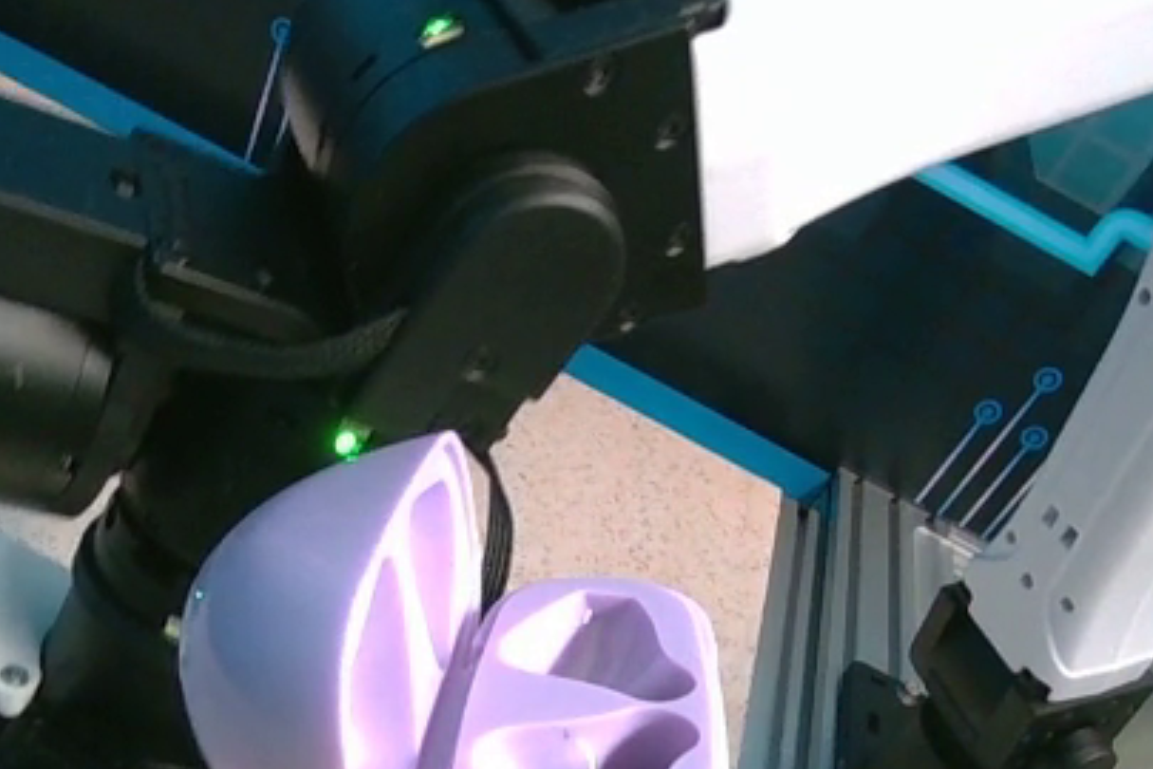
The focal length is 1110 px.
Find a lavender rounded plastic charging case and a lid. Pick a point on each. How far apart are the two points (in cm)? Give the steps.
Lavender rounded plastic charging case: at (536, 747), depth: about 8.1 cm
Lid: at (331, 610), depth: about 7.5 cm
Difference across the image: about 1.7 cm
Depth difference = 8.1 - 7.5 = 0.6 cm
Straight-line distance = sqrt(difference across the image^2 + depth difference^2) = sqrt(1.7^2 + 0.6^2) = 1.8 cm
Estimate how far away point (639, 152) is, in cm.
18.6
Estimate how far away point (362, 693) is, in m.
0.08
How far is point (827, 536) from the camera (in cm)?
73.5
